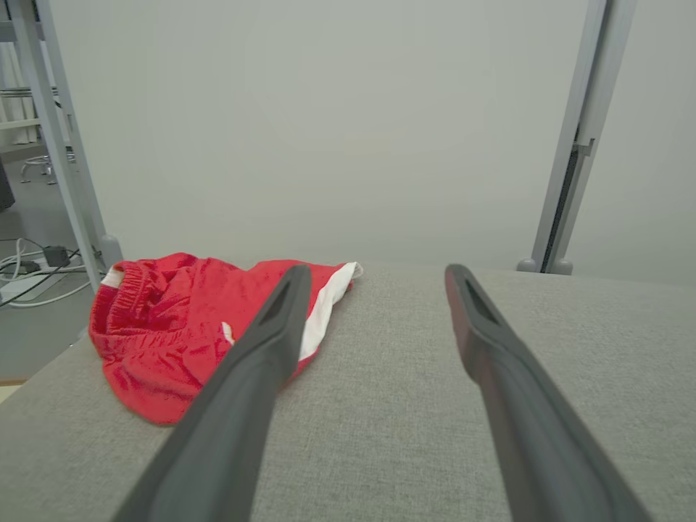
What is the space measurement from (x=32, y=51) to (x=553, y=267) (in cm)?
128.8

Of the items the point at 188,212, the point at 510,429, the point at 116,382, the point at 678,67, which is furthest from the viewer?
the point at 188,212

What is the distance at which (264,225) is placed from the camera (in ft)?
2.898

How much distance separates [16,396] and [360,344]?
0.279 meters

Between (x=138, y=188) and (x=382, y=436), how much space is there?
0.914 meters

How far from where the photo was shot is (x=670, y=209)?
669 millimetres

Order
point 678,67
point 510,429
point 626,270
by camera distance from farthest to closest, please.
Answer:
point 626,270
point 678,67
point 510,429

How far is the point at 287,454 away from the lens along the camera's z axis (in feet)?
0.730

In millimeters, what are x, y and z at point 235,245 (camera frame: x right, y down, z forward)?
(-280, -39, 924)

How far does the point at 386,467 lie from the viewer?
209 millimetres

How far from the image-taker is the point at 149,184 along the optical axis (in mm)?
903

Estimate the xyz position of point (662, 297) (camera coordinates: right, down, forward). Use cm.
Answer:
(37.9, 4.3, 37.3)

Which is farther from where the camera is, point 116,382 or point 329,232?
point 329,232

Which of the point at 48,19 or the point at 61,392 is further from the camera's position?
the point at 48,19

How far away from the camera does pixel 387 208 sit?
799 millimetres

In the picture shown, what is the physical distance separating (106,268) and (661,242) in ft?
4.680

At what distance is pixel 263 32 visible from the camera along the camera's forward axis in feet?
2.313

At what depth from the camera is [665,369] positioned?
260 millimetres

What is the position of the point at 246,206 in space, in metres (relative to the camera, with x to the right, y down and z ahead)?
(-0.238, -0.128, 0.872)

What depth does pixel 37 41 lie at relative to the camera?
833mm

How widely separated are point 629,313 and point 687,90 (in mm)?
557

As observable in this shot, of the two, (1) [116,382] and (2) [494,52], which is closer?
(1) [116,382]

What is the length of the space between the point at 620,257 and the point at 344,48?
751 mm
